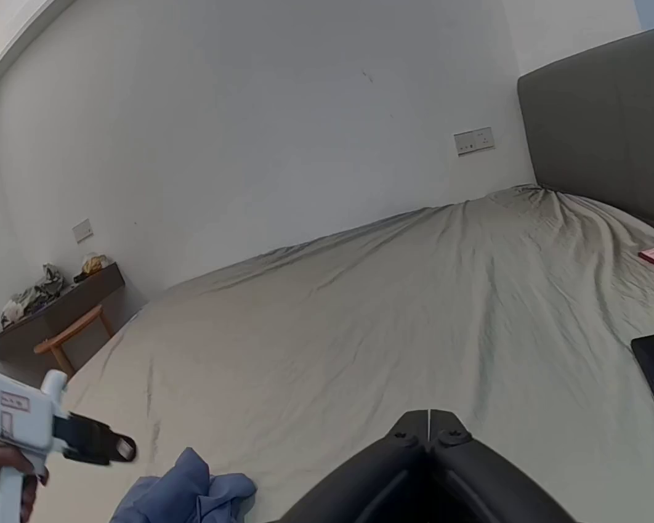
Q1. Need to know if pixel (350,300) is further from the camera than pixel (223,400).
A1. yep

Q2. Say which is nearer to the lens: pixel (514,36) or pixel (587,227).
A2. pixel (587,227)

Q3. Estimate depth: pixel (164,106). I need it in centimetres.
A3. approximately 155.0 centimetres

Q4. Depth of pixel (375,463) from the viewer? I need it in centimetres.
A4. approximately 7.6 centimetres

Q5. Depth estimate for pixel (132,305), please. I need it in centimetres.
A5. approximately 194.4 centimetres

